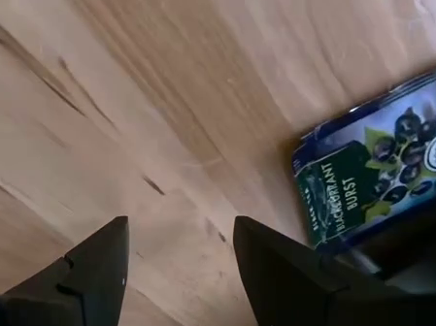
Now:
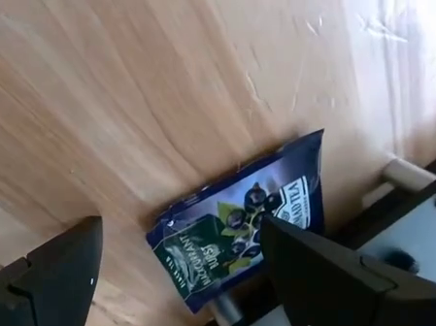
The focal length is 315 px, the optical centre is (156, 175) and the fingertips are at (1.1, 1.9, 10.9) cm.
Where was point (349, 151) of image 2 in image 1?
out of view
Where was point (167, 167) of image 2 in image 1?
[316, 83]
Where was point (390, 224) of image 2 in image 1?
out of view
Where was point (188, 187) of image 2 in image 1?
[334, 108]
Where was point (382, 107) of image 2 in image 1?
out of view
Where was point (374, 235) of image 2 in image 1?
out of view
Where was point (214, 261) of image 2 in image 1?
[353, 200]
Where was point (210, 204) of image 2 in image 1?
[356, 129]
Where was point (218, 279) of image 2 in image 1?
[351, 228]
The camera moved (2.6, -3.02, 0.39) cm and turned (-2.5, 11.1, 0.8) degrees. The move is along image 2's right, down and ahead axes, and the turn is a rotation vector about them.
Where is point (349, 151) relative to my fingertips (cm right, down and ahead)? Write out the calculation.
In image 1: out of view, so can't triangulate
Depth by eye: about 12.5 cm
Right of the camera = (x - centre x) * depth / focal length = (349 - 156) * 12.5 / 315 = 7.7 cm
Down from the camera = (y - centre y) * depth / focal length = (151 - 175) * 12.5 / 315 = -1.0 cm
From the fingertips = (right, down, depth) - fingertips = (7.7, -1.0, 12.5) - (1.1, 1.9, 10.9) = (6.6, -2.9, 1.6) cm
Is that point where the fingertips would close? no
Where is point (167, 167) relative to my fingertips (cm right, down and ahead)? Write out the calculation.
In image 1: (316, 83)
Lens distortion: small
With the camera's turn undone = (316, 83) rotated by (2.5, -11.1, -0.8) degrees = (246, 74)
Parallax in y = 74 - 167 = -93 px
Pixels from centre = 74 - 175 = -101 px
Depth = (focal length * move down - pixels from centre * move ahead) / parallax = (315 * (-3.02) - (-101) * 0.39) / (-93) = (-951.3 - (-39.39)) / (-93) = -911.91 / (-93) = 9.8 cm
Right of the camera = (x - centre x) * depth / focal length = (167 - 156) * 9.8 / 315 = 0.3 cm
Down from the camera = (y - centre y) * depth / focal length = (167 - 175) * 9.8 / 315 = -0.2 cm
From the fingertips = (right, down, depth) - fingertips = (0.3, -0.2, 9.8) - (1.1, 1.9, 10.9) = (-0.8, -2.1, -1.1) cm
Is that point where the fingertips would close? no
